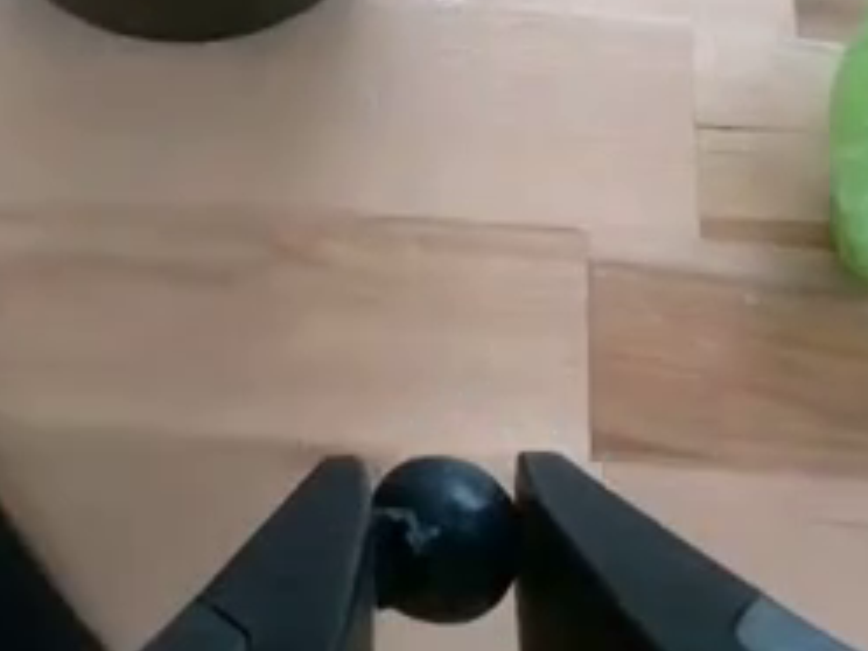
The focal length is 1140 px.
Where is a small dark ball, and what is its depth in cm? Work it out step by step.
Pixel: (439, 544)
Opposite edges: (446, 456), (446, 624)
Apparent span = 624 - 456 = 168 px
Real span ≈ 1.5 cm
Distance from the camera = focal length × real span / apparent span = 1140 × 1.5 / 168 = 10.2 cm
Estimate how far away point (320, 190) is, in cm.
21.3
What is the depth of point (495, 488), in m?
0.106
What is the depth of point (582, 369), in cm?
20.4
